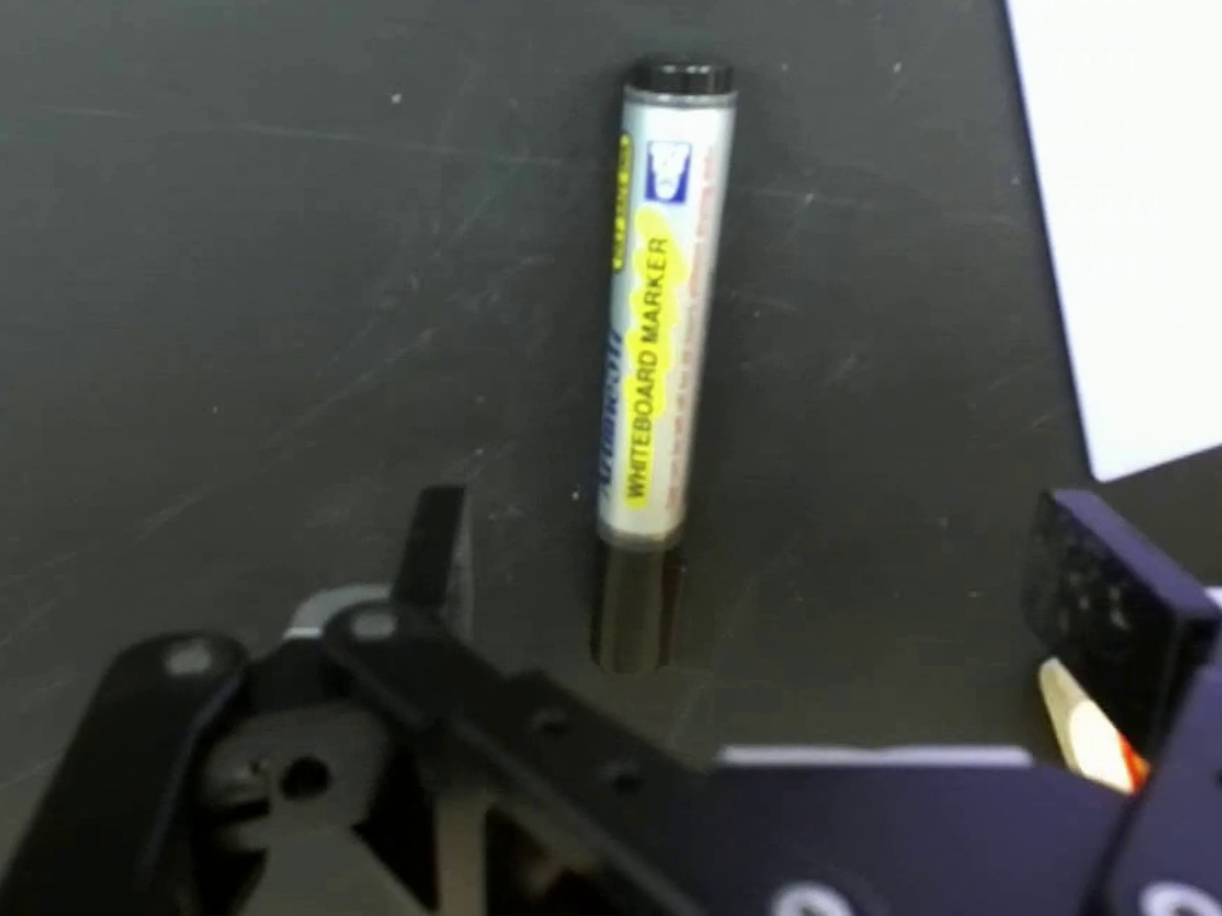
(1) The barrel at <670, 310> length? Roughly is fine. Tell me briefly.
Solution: It comes to about 9 cm.
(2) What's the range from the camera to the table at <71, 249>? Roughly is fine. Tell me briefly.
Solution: Around 20 cm.
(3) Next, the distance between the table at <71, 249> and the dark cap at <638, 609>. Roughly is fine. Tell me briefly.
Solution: Estimated: 13 cm.
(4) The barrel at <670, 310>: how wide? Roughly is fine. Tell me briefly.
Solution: Probably around 2 cm.
